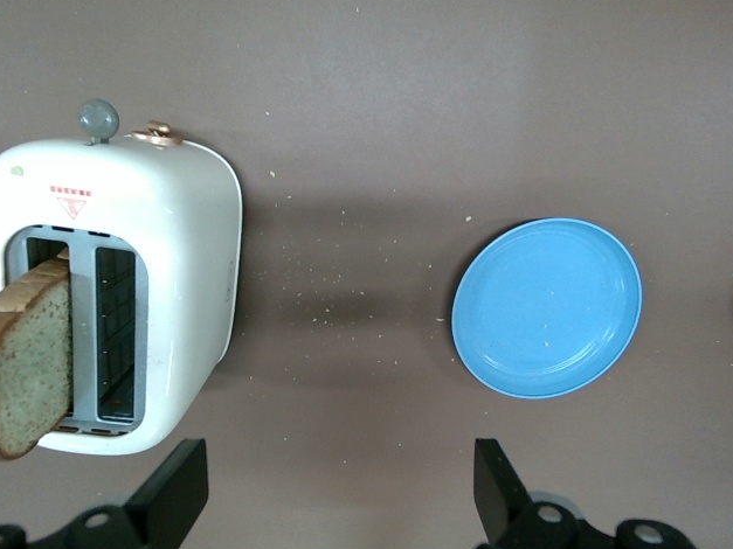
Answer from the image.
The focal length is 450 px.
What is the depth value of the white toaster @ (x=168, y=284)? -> 295 mm
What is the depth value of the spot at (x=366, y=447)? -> 527 mm
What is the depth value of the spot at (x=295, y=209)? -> 444 mm
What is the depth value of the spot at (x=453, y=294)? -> 476 mm
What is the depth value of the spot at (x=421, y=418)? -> 519 mm
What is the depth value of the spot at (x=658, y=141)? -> 438 mm
